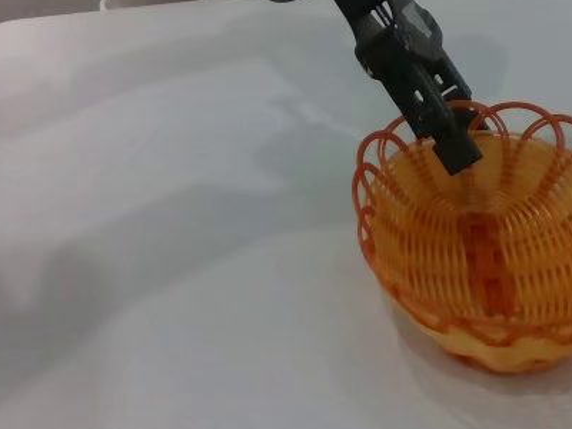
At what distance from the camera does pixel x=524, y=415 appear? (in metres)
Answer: approx. 0.330 m
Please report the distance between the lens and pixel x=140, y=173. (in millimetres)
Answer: approx. 503 mm
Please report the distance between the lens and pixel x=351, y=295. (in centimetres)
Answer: approx. 39.7 cm
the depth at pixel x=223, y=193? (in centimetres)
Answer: approx. 47.8 cm
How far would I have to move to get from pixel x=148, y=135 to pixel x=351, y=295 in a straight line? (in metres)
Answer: approx. 0.202 m
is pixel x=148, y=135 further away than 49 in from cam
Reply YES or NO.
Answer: NO
